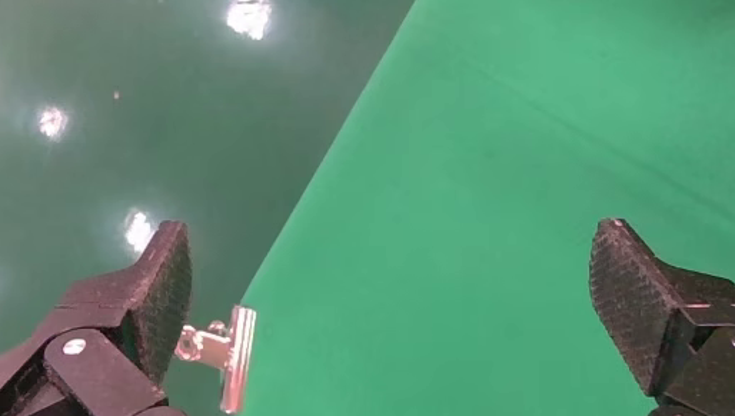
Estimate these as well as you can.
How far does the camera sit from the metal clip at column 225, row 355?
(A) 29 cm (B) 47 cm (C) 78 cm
B
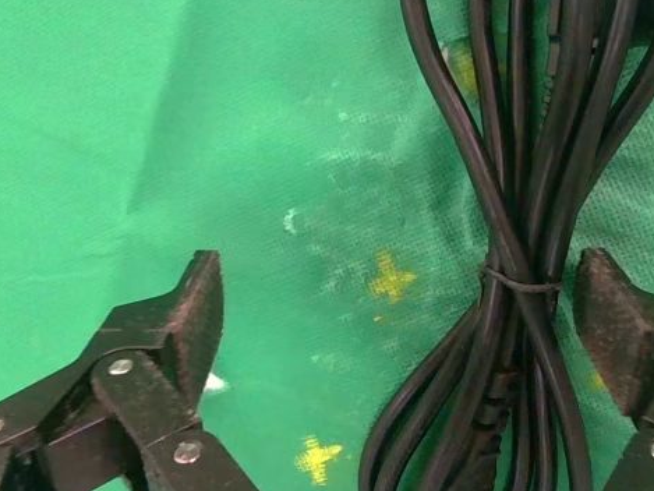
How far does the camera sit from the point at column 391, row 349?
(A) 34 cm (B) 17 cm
B
